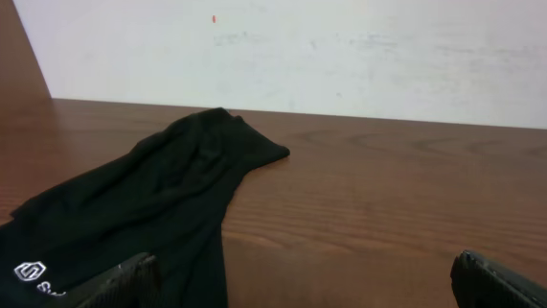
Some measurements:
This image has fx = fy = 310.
Input: Tapping the fabric at (143,205) on its left edge sends it which way, away from the centre or toward the centre of the image?
Output: toward the centre
Input: If the gripper's lateral error is its position minus the logo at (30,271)'s, with leftward positive in the camera view, is that error negative or positive?
Output: negative
Input: Starting from the middle of the photo, should the arm slide right or left to touch the logo?
Output: left
